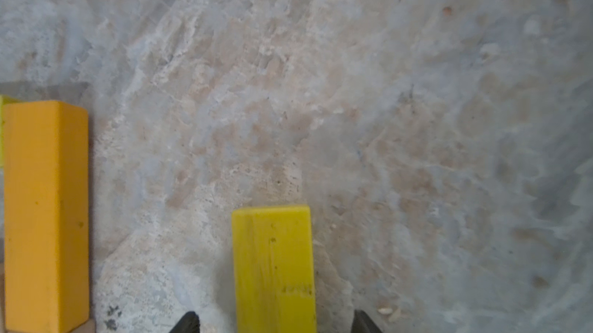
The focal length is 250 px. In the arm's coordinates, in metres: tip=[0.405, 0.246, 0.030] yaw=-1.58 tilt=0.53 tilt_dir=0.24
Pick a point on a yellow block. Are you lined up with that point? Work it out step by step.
Yellow block: at (273, 264)
Spot straight below the gripper: (273, 322)
Error right in the picture ≈ 0.002 m
Error up in the picture ≈ 0.022 m
Picture right, in the arm's axes = (cos(yaw), sin(yaw)) = (cos(-1.58), sin(-1.58)) = (-0.009, -1.000)
Picture up, in the arm's axes = (-sin(yaw), cos(yaw)) = (1.000, -0.009)
Move = error right · picture right + error up · picture up = 0.002 · (-0.009, -1.000) + 0.022 · (1.000, -0.009) = (0.022, -0.002) m
Goal = tip + move = (0.405, 0.246) + (0.022, -0.002) = (0.427, 0.244) m
Distance to move = √(0.022² + (-0.002)²) = 0.022 m
Lined up (within 0.02 m)? 0.022 ≥ 0.02, so no
